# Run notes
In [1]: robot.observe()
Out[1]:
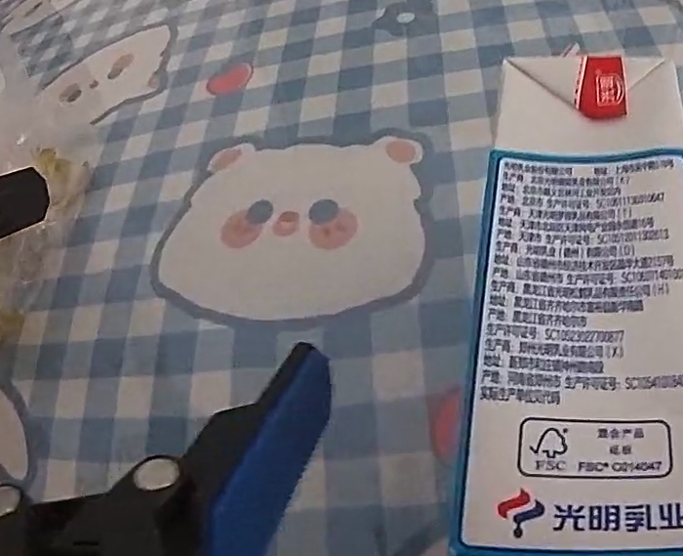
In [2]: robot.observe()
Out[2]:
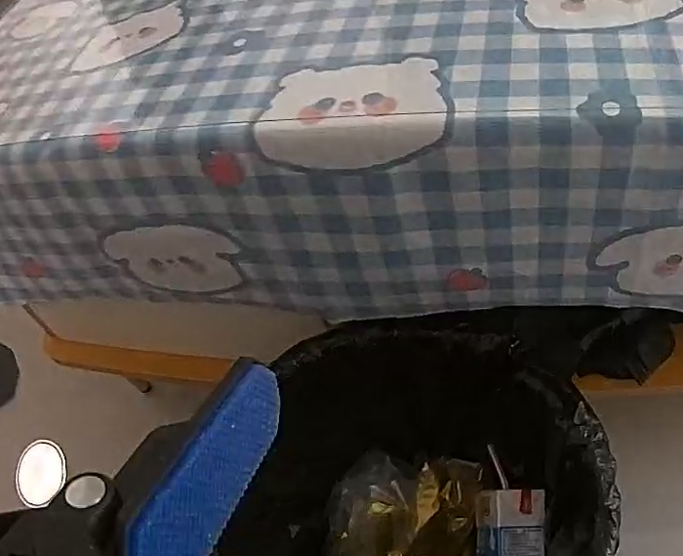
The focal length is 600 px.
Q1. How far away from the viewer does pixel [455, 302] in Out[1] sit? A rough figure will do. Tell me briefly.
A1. 174 millimetres, roughly.

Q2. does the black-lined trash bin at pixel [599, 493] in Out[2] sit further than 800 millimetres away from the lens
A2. No

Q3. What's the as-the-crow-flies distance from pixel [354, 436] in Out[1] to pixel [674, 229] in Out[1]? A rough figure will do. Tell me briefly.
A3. Roughly 101 millimetres.

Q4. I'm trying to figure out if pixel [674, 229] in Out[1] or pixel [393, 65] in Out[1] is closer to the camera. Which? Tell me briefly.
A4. Pixel [674, 229] in Out[1], by the look of it.

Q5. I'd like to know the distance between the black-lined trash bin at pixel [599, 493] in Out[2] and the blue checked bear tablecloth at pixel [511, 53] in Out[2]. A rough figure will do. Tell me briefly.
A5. ~268 millimetres

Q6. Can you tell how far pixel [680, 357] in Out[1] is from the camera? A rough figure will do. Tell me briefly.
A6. Looks like 82 millimetres.

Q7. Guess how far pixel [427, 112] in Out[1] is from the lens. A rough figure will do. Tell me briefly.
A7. It's about 220 millimetres away.

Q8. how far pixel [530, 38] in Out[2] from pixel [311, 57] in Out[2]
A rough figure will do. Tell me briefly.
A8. About 126 millimetres, straight-line.

